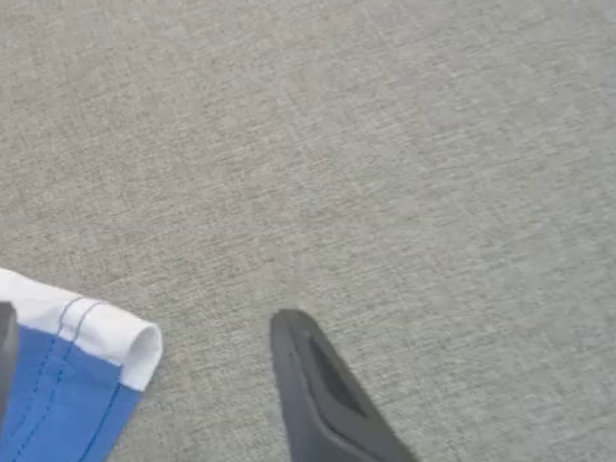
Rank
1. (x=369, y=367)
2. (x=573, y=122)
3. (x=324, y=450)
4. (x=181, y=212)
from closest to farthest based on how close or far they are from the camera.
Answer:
(x=324, y=450)
(x=369, y=367)
(x=181, y=212)
(x=573, y=122)

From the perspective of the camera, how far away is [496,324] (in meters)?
0.17

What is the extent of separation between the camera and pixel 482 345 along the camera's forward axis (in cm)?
17.1

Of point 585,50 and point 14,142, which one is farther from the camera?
point 585,50

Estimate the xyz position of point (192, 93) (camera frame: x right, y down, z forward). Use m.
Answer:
(-0.037, -0.046, 0.213)

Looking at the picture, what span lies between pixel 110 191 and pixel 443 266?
0.313ft

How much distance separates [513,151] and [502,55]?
38 millimetres

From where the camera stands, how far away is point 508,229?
0.19m

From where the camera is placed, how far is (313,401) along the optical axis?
0.09 m

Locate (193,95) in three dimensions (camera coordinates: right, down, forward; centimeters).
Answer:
(-3.7, -4.5, 21.3)

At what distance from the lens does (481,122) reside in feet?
0.68

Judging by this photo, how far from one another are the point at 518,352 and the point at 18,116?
166 millimetres

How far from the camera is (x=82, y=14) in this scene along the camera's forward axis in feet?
0.79

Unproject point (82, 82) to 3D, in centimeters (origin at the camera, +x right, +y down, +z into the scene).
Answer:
(-7.7, -5.3, 21.7)

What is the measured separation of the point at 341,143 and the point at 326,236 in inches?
1.28

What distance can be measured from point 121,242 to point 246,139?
5.1cm

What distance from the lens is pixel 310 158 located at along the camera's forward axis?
0.653 ft

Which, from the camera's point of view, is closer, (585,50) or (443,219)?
(443,219)

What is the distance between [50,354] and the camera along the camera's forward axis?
0.16 m

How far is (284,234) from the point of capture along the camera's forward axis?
0.605 ft

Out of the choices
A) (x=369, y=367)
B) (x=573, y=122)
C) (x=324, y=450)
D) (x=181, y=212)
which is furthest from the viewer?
(x=573, y=122)

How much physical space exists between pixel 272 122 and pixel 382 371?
0.08 m

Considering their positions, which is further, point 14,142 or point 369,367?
point 14,142
